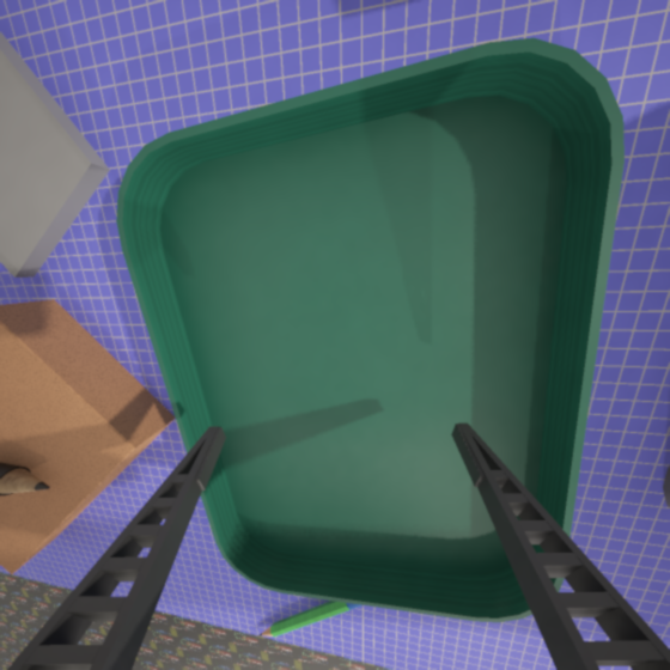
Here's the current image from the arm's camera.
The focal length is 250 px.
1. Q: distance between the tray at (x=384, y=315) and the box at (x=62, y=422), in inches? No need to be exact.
Around 8 inches.
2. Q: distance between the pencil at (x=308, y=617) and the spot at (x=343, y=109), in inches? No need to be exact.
Around 14 inches.
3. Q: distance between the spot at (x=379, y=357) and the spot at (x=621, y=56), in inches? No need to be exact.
Around 6 inches.
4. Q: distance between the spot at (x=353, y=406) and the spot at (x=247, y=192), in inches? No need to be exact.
Around 5 inches.
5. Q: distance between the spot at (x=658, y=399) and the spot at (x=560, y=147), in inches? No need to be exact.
Around 5 inches.
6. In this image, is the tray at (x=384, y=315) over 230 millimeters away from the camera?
no
